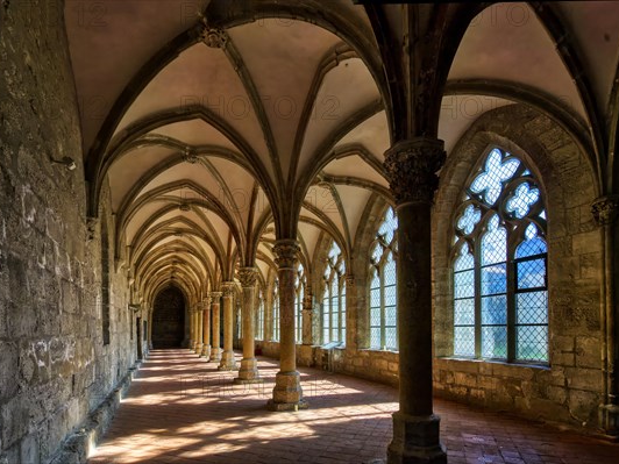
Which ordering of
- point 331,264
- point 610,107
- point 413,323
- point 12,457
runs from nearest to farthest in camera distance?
point 12,457, point 413,323, point 610,107, point 331,264

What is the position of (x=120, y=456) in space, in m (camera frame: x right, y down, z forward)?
(-2.13, 2.53, 5.99)

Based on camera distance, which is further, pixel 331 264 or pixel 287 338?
pixel 331 264

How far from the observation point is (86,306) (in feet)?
22.5

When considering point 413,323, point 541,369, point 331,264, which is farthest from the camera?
point 331,264

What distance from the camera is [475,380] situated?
383 inches

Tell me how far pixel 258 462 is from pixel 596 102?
19.9 feet

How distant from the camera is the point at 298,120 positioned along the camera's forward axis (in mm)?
9186

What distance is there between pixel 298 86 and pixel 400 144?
368 cm

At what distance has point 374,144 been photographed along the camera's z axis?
440 inches

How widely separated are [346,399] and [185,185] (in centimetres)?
692

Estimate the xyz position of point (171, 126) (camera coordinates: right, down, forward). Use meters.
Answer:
(-2.68, -2.06, 10.34)

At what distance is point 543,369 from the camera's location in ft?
27.0

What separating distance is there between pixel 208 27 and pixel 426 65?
3.18 m

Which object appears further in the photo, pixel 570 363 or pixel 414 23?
pixel 570 363

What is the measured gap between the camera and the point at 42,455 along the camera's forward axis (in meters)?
4.18

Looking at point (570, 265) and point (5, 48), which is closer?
point (5, 48)

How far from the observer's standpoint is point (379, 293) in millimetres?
14481

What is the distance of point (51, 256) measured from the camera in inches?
188

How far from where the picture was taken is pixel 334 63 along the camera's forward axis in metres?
7.70

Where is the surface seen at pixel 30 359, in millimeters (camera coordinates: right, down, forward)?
(-2057, 945, 3900)

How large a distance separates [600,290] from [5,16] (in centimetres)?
726

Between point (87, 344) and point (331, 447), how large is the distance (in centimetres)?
332
